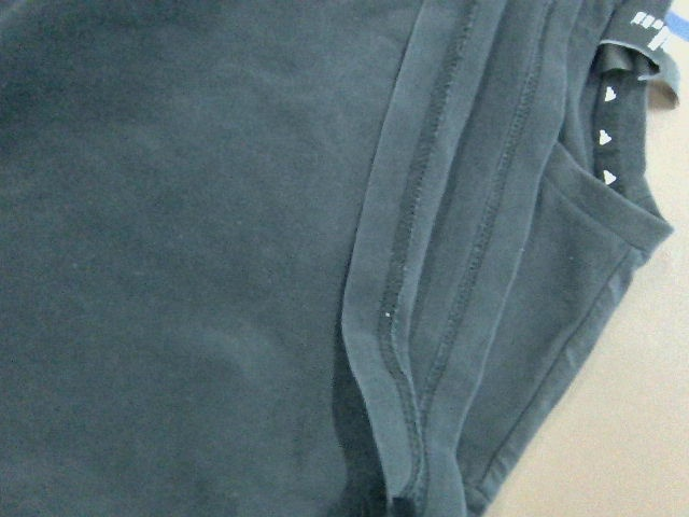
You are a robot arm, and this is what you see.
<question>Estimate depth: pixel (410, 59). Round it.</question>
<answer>Around 20 cm.</answer>
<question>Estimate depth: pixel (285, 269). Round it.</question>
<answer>Around 18 cm.</answer>
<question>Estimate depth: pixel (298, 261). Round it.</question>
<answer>Around 18 cm.</answer>
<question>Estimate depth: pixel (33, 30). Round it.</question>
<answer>Around 16 cm.</answer>
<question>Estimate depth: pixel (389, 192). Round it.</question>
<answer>Around 20 cm.</answer>
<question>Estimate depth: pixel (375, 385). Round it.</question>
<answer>Around 19 cm.</answer>
